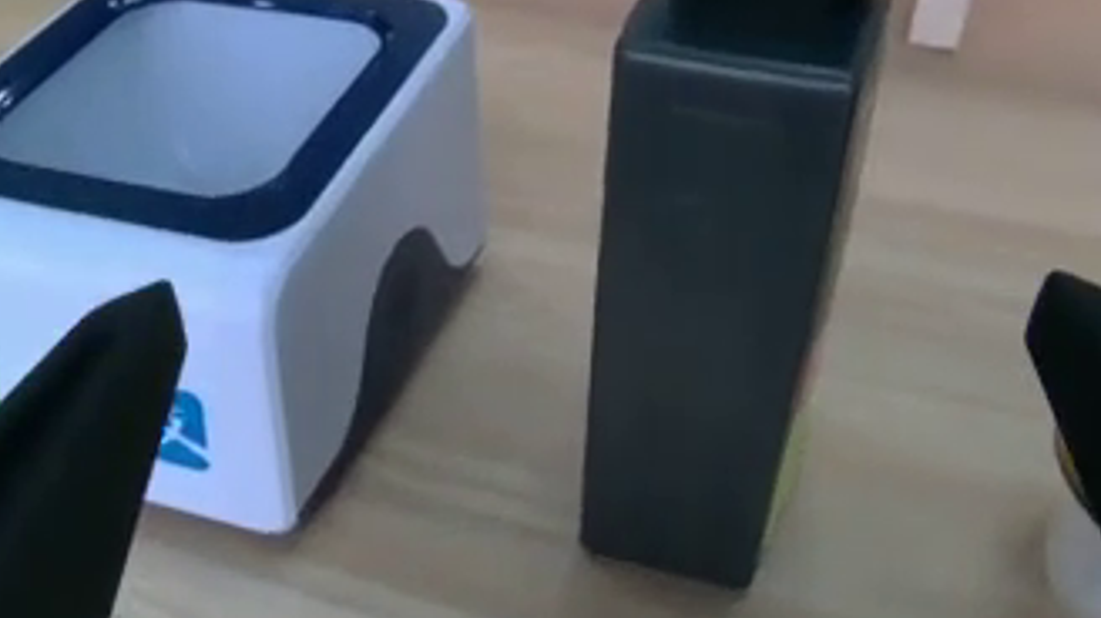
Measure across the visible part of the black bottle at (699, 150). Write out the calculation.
Physical span ≈ 3.3 cm
Edges: (609, 136), (854, 175)
Span in pixels = √((854 - 609)² + (175 - 136)²) = 248 px
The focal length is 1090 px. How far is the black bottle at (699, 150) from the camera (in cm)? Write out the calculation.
Distance from the camera = focal length × physical span / span in pixels = 1090 × 3.3 / 248 = 14.5 cm
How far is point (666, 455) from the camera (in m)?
0.181
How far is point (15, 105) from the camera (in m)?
0.215
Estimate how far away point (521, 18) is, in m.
0.409
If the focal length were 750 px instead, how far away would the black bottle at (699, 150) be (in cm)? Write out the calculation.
Distance from the camera = focal length × physical span / span in pixels = 750 × 3.3 / 248 = 10.0 cm
